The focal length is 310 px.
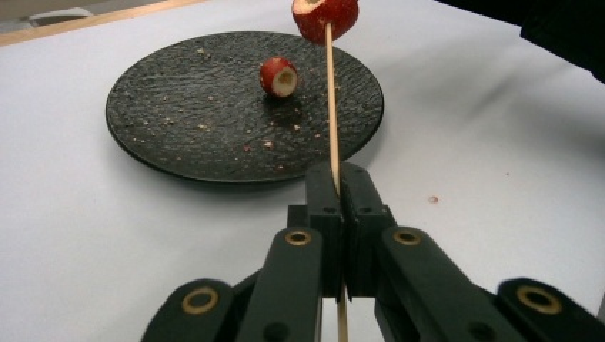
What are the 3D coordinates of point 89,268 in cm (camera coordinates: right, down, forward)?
(-11.1, 5.1, 16.0)

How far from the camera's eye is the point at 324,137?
22.0cm

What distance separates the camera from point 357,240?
0.08 meters

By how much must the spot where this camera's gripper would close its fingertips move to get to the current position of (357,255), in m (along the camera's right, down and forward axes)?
(0.004, 0.014, -0.037)

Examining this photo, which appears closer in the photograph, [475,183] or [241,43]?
[475,183]

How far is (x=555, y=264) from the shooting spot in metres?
0.17

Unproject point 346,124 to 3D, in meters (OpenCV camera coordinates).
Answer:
(0.032, -0.034, 0.228)

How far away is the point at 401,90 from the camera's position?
29.7cm

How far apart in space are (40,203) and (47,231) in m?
0.03

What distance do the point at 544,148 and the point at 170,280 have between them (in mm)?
283

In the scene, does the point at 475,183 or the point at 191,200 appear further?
the point at 475,183

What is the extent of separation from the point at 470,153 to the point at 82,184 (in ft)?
0.90

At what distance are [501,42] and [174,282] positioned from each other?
0.45 metres

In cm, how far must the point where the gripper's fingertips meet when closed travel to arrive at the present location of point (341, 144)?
9.9

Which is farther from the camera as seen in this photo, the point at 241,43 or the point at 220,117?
the point at 241,43

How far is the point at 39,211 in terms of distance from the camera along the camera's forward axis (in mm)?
182

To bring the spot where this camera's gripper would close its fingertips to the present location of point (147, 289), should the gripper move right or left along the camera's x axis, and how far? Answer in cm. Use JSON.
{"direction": "left", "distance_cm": 8.7}

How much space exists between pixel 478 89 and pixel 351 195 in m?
0.29

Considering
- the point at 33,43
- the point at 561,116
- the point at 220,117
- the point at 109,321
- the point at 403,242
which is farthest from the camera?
the point at 33,43

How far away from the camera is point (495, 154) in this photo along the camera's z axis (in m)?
0.24

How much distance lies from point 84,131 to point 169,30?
0.612 ft

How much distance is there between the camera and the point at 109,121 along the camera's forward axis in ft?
0.67

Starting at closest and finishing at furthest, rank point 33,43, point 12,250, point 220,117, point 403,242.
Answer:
1. point 403,242
2. point 12,250
3. point 220,117
4. point 33,43

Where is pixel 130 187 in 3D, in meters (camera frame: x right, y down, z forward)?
(-0.111, 0.010, 0.198)

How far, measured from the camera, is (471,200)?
205 millimetres

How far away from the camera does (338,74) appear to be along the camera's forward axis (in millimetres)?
278

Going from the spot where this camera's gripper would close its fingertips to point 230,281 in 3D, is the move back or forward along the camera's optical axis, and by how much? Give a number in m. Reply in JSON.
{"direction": "forward", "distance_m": 0.046}
